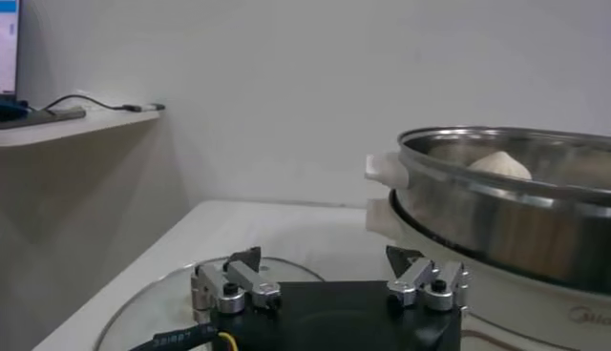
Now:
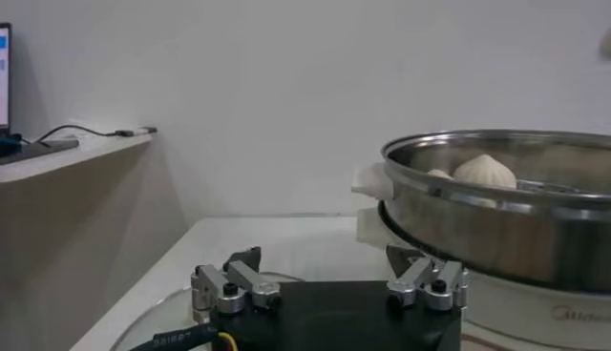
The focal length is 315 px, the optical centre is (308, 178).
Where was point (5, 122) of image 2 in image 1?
[12, 88]
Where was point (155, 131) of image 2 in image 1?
[163, 108]
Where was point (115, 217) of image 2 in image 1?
[117, 193]
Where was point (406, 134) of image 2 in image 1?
[422, 126]
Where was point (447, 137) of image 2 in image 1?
[465, 132]
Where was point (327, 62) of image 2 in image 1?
[343, 49]
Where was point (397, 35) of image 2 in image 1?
[417, 26]
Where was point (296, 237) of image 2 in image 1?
[299, 225]
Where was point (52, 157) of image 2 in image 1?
[57, 126]
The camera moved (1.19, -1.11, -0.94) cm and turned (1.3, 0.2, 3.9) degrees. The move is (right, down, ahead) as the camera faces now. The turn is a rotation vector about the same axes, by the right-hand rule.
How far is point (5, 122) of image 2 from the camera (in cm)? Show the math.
In image 1: (12, 88)
Lens distortion: small
Without the rotation = (12, 88) rotated by (-1.3, -0.2, -3.9) degrees = (6, 116)
Parallax in y = 116 - 122 = -6 px, too small to triangulate
Depth: about 70.1 cm
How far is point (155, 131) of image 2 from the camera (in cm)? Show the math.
In image 1: (163, 108)
Lens distortion: small
Without the rotation = (163, 108) rotated by (-1.3, -0.2, -3.9) degrees = (158, 125)
Parallax in y = 125 - 131 = -6 px, too small to triangulate
Depth: about 72.5 cm
